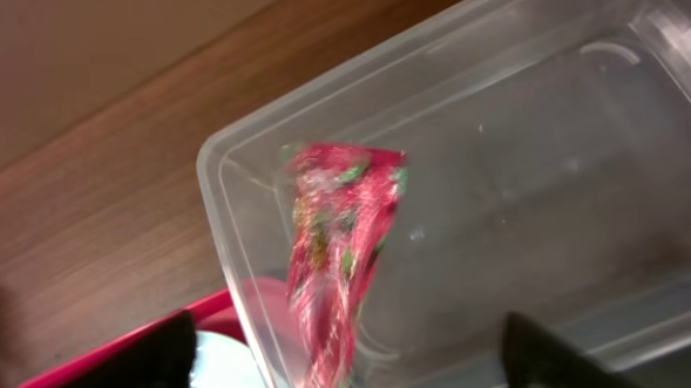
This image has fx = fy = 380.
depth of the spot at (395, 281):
0.280 m
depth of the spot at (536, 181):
0.271 m
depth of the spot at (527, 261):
0.264 m
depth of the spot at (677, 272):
0.244 m
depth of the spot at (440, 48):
0.209 m
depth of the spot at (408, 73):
0.226 m
